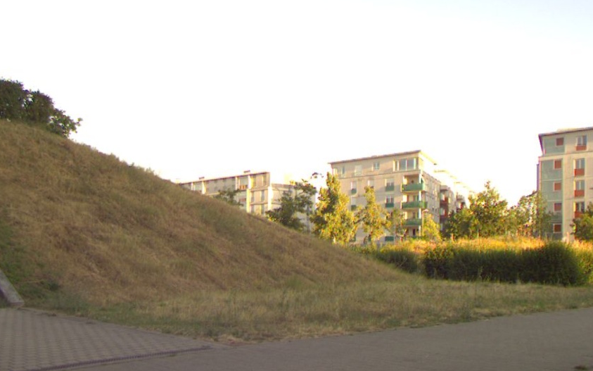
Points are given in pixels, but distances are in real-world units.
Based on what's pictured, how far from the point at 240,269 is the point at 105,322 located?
8864mm

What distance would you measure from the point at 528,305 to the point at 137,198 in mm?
12021

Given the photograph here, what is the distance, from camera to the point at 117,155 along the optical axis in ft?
81.9

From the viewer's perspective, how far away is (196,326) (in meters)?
10.3

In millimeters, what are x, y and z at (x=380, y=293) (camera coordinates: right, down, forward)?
(1976, 2516, 17117)

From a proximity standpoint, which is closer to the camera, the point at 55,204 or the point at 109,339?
the point at 109,339

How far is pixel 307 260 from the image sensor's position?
75.8ft

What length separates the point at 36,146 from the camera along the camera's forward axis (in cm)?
2173

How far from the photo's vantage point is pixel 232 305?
13484 mm

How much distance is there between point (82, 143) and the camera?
2471 cm

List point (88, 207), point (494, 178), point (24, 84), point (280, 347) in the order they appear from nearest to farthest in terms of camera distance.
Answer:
1. point (280, 347)
2. point (88, 207)
3. point (24, 84)
4. point (494, 178)

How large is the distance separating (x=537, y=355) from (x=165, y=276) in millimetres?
9897

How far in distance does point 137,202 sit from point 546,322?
42.2 ft

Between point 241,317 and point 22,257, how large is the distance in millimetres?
6045

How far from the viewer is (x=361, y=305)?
1396 cm

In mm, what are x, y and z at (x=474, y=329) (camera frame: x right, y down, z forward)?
(2742, 2179, 11242)

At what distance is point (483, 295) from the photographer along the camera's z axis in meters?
17.3

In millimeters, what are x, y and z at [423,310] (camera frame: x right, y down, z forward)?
(2340, 2279, 13412)

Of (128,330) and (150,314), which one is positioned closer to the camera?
(128,330)

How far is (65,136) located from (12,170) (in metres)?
9.93

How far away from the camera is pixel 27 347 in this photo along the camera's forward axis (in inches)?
314

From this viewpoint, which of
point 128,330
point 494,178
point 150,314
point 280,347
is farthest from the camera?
point 494,178

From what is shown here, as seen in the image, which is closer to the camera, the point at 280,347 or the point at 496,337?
the point at 280,347
